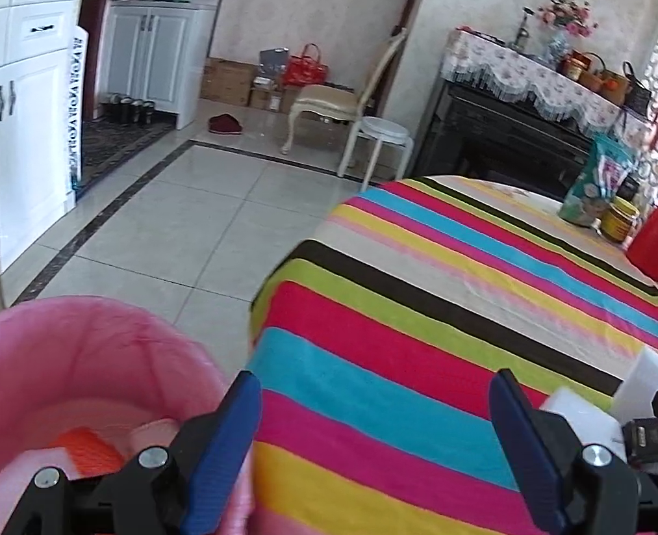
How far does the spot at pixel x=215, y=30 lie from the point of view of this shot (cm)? 360.4 cm
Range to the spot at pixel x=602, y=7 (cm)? 196.4 cm
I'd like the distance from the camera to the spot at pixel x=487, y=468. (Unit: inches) 10.9 in
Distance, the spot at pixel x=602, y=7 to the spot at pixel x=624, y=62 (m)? 0.467 m
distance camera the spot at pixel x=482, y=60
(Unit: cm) 208.5 cm
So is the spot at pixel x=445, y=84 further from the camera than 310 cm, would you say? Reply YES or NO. NO
